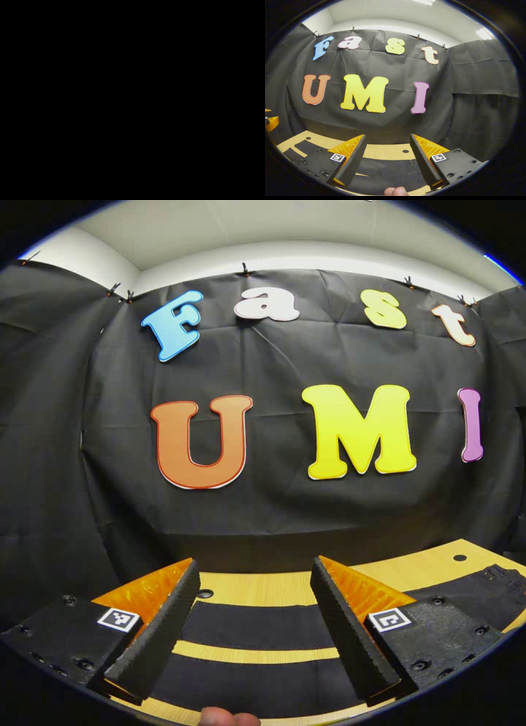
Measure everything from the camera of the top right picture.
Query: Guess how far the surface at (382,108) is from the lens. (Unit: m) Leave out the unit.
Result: 0.627
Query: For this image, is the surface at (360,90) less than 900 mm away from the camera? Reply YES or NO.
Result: YES
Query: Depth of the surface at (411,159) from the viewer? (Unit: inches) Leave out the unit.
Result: 18.5
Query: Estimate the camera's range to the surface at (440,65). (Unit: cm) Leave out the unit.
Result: 82.6
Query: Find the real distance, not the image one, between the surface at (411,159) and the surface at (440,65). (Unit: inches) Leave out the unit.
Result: 41.0
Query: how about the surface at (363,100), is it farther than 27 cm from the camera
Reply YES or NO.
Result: YES
